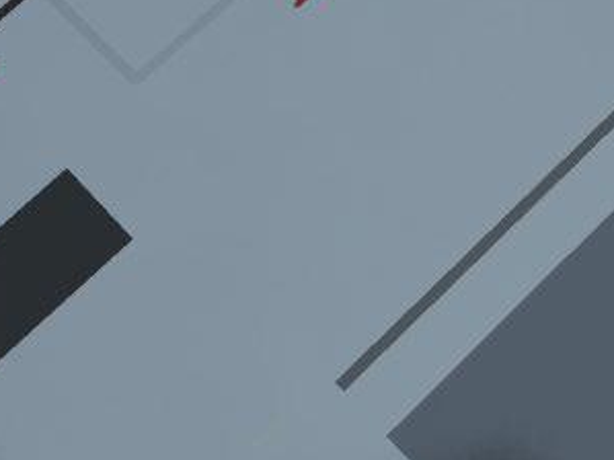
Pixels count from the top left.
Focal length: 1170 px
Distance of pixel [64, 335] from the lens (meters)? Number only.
0.172
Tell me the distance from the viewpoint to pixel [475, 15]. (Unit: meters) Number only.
0.178
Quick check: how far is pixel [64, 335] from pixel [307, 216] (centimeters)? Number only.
3.9
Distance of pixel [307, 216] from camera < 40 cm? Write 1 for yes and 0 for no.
1
